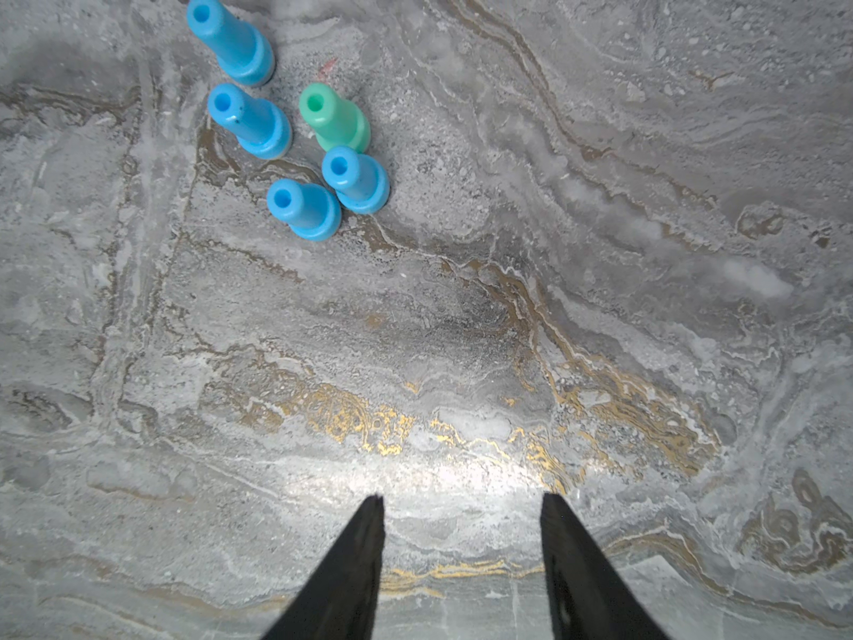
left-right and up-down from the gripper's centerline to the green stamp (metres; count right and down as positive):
[-0.059, -0.089]
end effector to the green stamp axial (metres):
0.115
